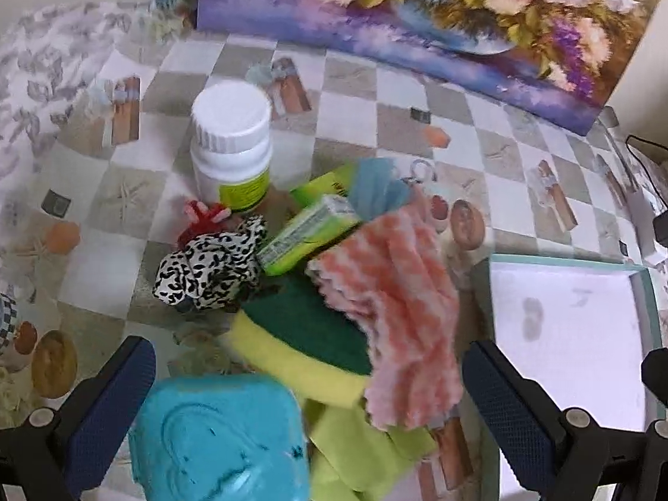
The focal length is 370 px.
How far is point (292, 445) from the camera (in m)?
0.155
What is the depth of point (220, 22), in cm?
39.0
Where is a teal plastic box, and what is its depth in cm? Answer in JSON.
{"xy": [218, 445], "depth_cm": 14.6}
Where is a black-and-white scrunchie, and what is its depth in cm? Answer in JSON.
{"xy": [212, 267], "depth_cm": 23.0}
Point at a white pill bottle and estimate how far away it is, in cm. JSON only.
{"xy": [231, 152], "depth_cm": 22.1}
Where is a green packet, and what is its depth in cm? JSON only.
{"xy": [307, 232], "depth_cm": 23.0}
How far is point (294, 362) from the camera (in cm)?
17.3
